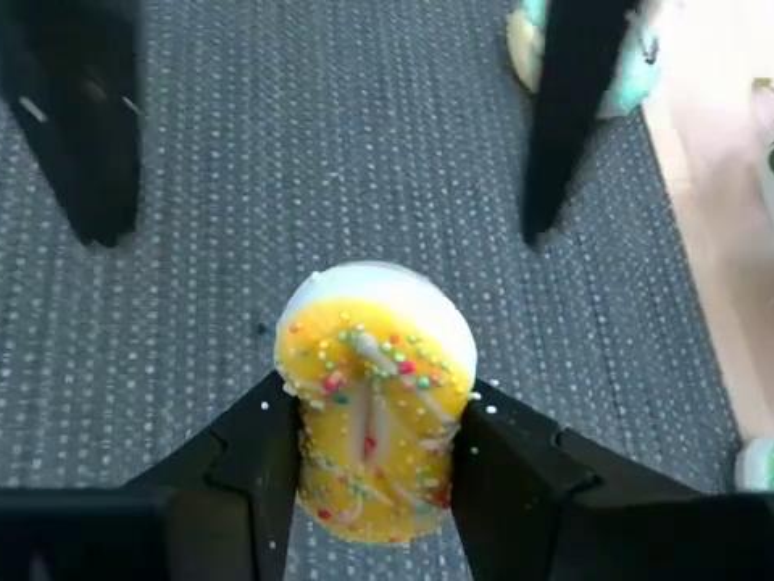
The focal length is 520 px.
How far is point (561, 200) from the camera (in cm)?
7.4
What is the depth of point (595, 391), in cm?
23.0
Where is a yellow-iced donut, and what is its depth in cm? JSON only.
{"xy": [374, 349], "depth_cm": 7.9}
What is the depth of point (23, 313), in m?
0.189
